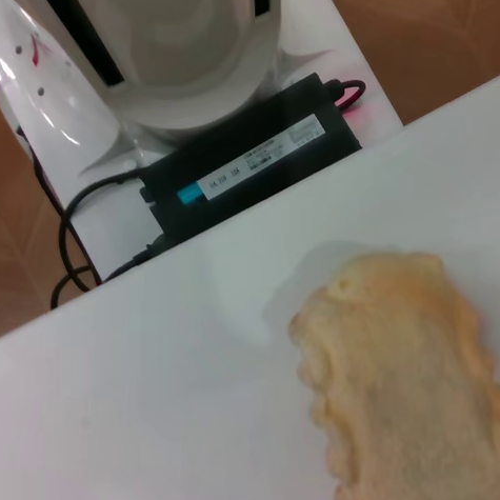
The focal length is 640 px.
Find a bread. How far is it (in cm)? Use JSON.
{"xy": [412, 407], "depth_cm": 19.0}
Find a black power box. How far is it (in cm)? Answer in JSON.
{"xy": [285, 139], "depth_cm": 67.7}
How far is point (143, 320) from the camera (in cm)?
22.9
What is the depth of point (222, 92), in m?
0.64
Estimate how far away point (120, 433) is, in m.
0.22
